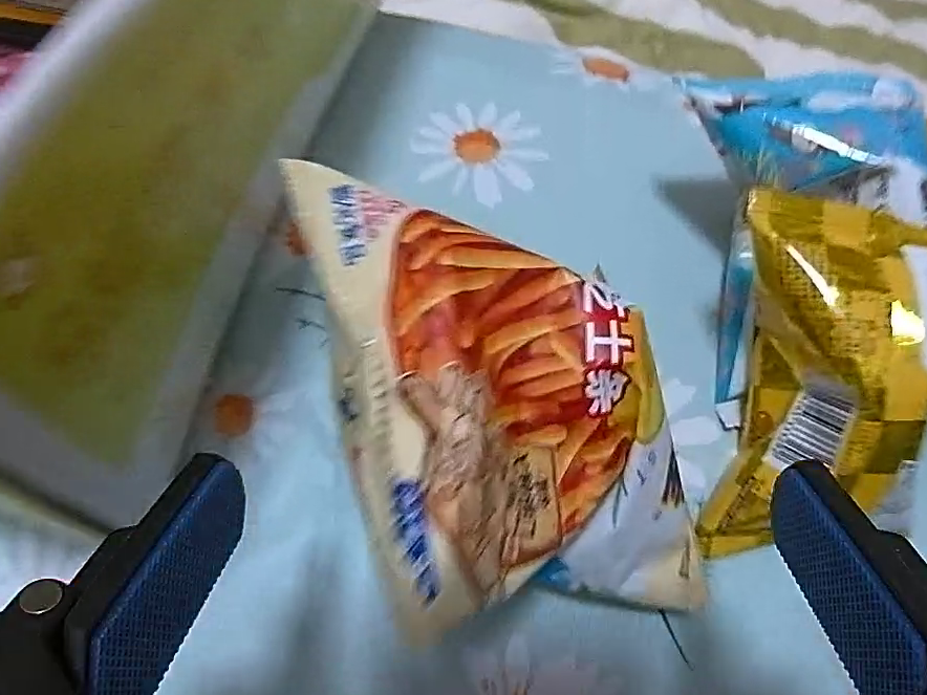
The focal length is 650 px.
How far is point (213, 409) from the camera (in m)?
0.189
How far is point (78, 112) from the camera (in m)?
0.093
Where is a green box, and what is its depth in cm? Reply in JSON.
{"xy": [90, 186], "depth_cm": 10.3}
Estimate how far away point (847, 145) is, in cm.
18.8
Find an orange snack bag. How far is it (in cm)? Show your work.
Pixel: (499, 395)
Opposite edges: (340, 419), (651, 348)
Size in pixels = √((651 − 340)² + (419 − 348)²) = 319 px
True size ≈ 7.2 cm
Distance = focal length × true size ÷ size in pixels = 650 × 7.2 ÷ 319 = 14.7 cm
